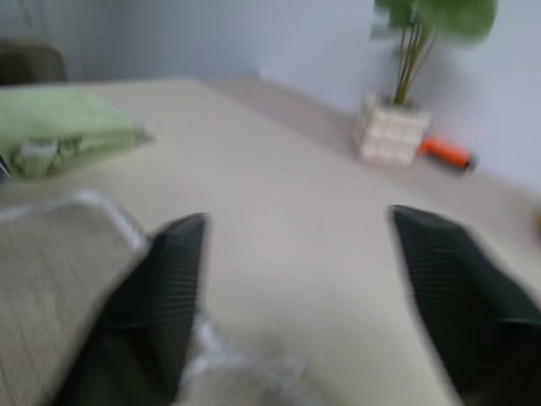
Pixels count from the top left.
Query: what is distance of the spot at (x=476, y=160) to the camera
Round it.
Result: Roughly 21 inches.
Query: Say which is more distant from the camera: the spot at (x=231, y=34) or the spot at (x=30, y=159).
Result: The spot at (x=231, y=34) lies farther out.
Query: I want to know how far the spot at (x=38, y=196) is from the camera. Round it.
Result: Looks like 12 inches.
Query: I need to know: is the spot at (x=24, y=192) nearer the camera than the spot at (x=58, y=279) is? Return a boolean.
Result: False
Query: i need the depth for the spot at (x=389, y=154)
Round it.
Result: The camera is 20 inches from the spot at (x=389, y=154).
